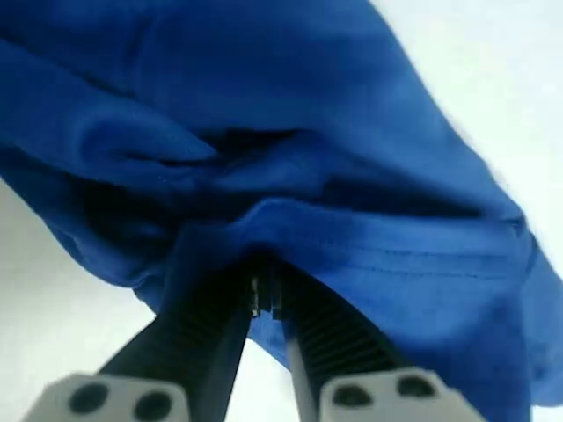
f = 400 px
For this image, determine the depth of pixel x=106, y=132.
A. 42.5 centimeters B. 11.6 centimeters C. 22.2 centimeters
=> B
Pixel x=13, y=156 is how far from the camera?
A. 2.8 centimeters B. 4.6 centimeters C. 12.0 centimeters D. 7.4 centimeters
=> C
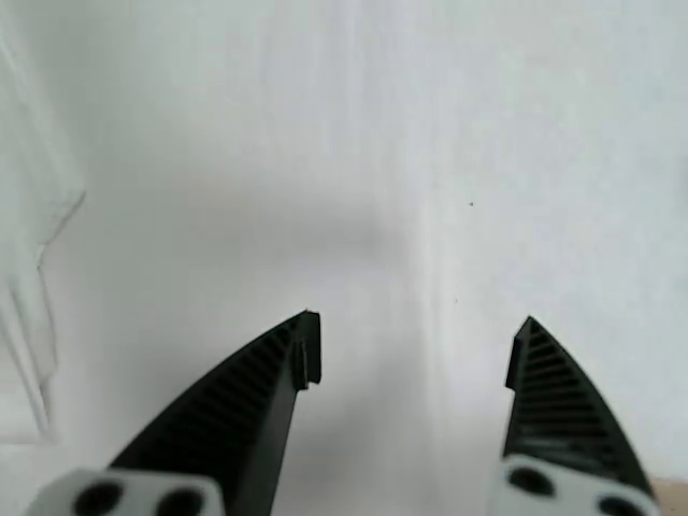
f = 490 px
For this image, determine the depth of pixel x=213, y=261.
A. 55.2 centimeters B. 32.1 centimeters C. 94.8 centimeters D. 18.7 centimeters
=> D
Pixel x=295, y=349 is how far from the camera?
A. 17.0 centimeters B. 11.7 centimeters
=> B
